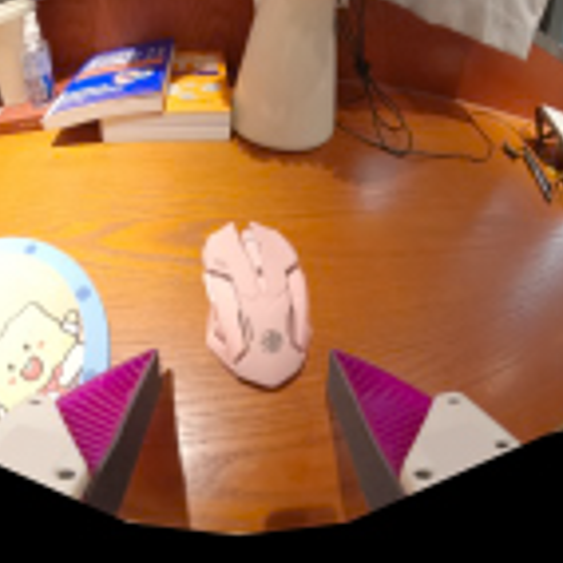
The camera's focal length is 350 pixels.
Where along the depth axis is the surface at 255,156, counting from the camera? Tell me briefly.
The distance between the lens and the surface at 255,156 is 35.8 cm.

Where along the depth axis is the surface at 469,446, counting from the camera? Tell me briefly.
The distance between the lens and the surface at 469,446 is 7.9 cm.

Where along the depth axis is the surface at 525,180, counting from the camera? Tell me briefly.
The distance between the lens and the surface at 525,180 is 43.9 cm.

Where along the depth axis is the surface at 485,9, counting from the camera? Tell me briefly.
The distance between the lens and the surface at 485,9 is 31.2 cm.

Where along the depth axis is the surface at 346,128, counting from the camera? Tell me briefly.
The distance between the lens and the surface at 346,128 is 42.2 cm.

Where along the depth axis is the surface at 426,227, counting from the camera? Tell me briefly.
The distance between the lens and the surface at 426,227 is 32.9 cm.

